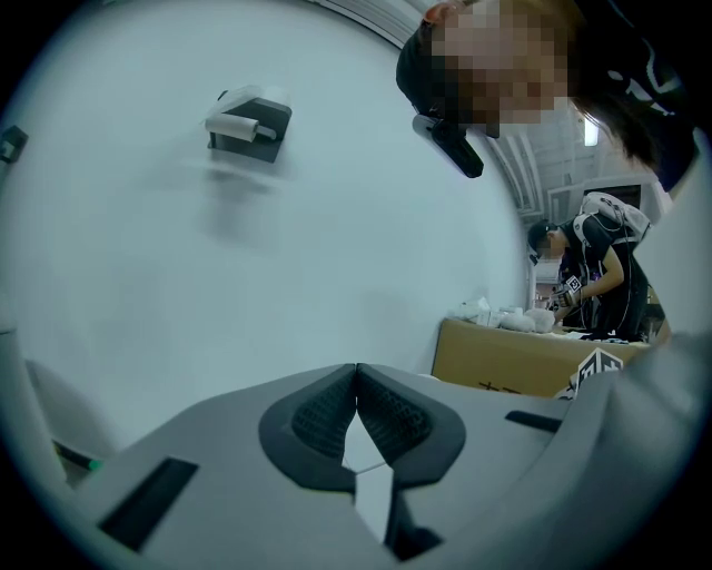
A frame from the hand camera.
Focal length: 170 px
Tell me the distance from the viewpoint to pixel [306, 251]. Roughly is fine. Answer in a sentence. In camera coordinates, pixel [306, 251] has a depth of 16 in.
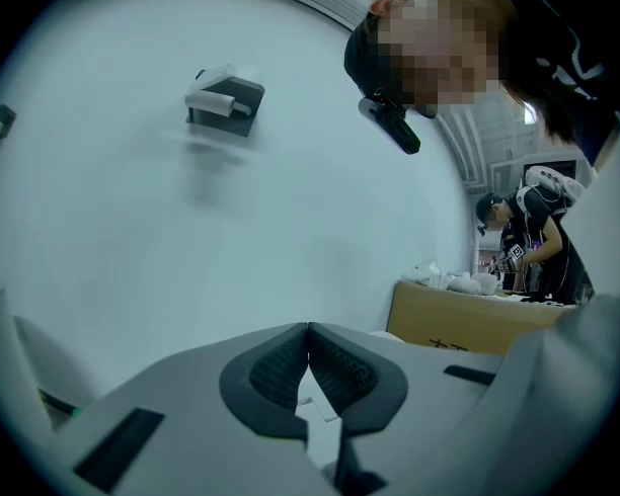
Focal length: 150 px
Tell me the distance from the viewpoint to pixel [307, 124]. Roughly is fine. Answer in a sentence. In camera coordinates, pixel [307, 124] has a depth of 17 in.
